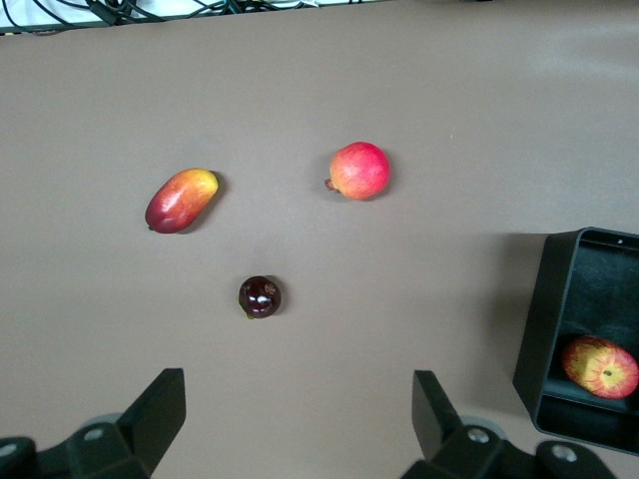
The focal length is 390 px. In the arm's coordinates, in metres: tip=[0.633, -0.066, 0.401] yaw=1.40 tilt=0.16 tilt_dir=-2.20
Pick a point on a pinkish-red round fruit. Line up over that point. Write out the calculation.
Pinkish-red round fruit: at (360, 169)
Spot straight below the gripper: (357, 281)
Gap right in the picture ≈ 0.012 m
Gap up in the picture ≈ 0.149 m
Picture right, in the arm's axes = (cos(yaw), sin(yaw)) = (cos(1.40), sin(1.40)) = (0.170, 0.985)
Picture up, in the arm's axes = (-sin(yaw), cos(yaw)) = (-0.985, 0.170)
Move = gap right * picture right + gap up * picture up = 0.012 * (0.170, 0.985) + 0.149 * (-0.985, 0.170) = (-0.145, 0.037) m
New position = tip + move = (0.633, -0.066) + (-0.145, 0.037) = (0.488, -0.029) m
Length of the move = sqrt((-0.145)^2 + 0.037^2) = 0.150 m
Already lined up (within 0.02 m)? 0.150 >= 0.02, so no
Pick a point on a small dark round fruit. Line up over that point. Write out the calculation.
Small dark round fruit: at (261, 296)
Spot straight below the gripper: (357, 281)
Gap right in the picture ≈ -0.130 m
Gap up in the picture ≈ -0.015 m
Picture right, in the arm's axes = (cos(yaw), sin(yaw)) = (cos(1.40), sin(1.40)) = (0.170, 0.985)
Picture up, in the arm's axes = (-sin(yaw), cos(yaw)) = (-0.985, 0.170)
Move = gap right * picture right + gap up * picture up = -0.130 * (0.170, 0.985) + (-0.015) * (-0.985, 0.170) = (-0.007, -0.131) m
New position = tip + move = (0.633, -0.066) + (-0.007, -0.131) = (0.626, -0.197) m
Length of the move = sqrt((-0.007)^2 + (-0.131)^2) = 0.131 m
Already lined up (within 0.02 m)? 0.131 >= 0.02, so no
